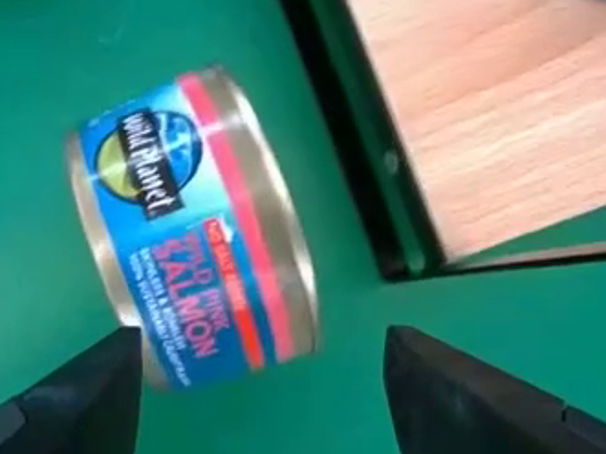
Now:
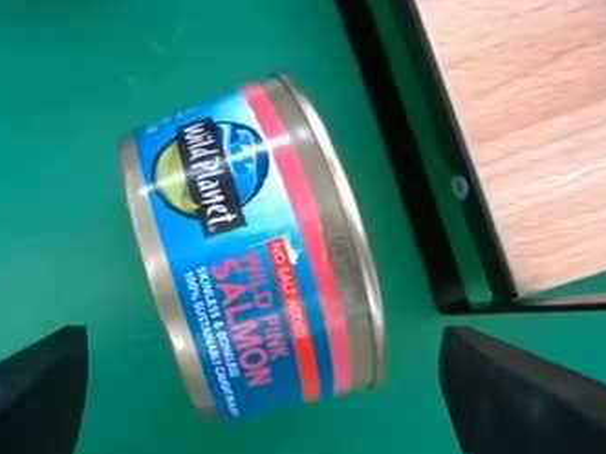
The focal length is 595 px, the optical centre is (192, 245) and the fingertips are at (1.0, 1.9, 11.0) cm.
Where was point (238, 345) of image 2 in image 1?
[183, 319]
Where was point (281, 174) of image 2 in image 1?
[214, 159]
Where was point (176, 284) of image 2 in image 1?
[121, 266]
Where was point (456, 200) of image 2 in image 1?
[390, 174]
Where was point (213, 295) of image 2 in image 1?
[156, 274]
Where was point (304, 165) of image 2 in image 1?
[236, 150]
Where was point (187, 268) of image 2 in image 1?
[131, 250]
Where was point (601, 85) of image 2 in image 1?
[518, 61]
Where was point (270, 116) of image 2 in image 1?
[204, 104]
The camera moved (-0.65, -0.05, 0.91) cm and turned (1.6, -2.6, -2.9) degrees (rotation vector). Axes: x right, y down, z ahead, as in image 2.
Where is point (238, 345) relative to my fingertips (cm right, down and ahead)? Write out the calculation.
Match in image 1: (183, 319)
Lens distortion: small
Corrected for the turn = (183, 319) rotated by (-1.6, 2.6, 2.9) degrees = (206, 336)
Disparity in x = 206 - 238 = -32 px
Pixels from centre = 206 - 192 = 14 px
Depth = (focal length · move right - pixels from centre · move ahead) / disparity = (595 · (-0.65) - 14 · 0.91) / (-32) = (-386.75 - 12.74) / (-32) = -399.49 / (-32) = 12.5 cm
Right of the camera = (x - centre x) · depth / focal length = (238 - 192) · 12.5 / 595 = 1.0 cm
Down from the camera = (y - centre y) · depth / focal length = (345 - 245) · 12.5 / 595 = 2.1 cm
Offset = (right, down, depth) - fingertips = (1.0, 2.1, 12.5) - (1.0, 1.9, 11.0) = (0.0, 0.2, 1.5) cm
Would the fingertips close on that exact spot? maybe
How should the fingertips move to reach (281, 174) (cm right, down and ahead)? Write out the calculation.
Match in image 1: (214, 159)
Lens distortion: small
Corrected for the turn = (214, 159) rotated by (-1.6, 2.6, 2.9) degrees = (245, 178)
Disparity in x = 245 - 281 = -36 px
Pixels from centre = 245 - 192 = 53 px
Depth = (focal length · move right - pixels from centre · move ahead) / disparity = (595 · (-0.65) - 53 · 0.91) / (-36) = (-386.75 - 48.23) / (-36) = -434.98 / (-36) = 12.1 cm
Right of the camera = (x - centre x) · depth / focal length = (281 - 192) · 12.1 / 595 = 1.8 cm
Down from the camera = (y - centre y) · depth / focal length = (174 - 245) · 12.1 / 595 = -1.4 cm
Offset = (right, down, depth) - fingertips = (1.8, -1.4, 12.1) - (1.0, 1.9, 11.0) = (0.8, -3.3, 1.1) cm
Would the fingertips close on that exact spot? no
